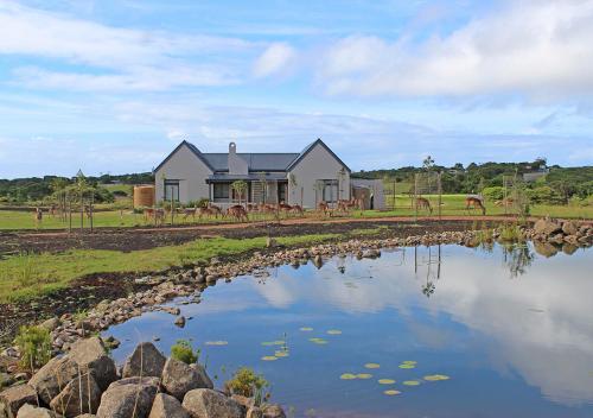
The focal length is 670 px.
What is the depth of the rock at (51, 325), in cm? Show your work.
Opposite edges: (43, 328), (58, 318)
Actual size ≈ 26.7 cm
Size in pixels = √((58 − 43)² + (328 − 318)²) = 18 px
Depth = focal length × actual size ÷ size in pixels = 670 × 26.7 ÷ 18 = 993.8 cm
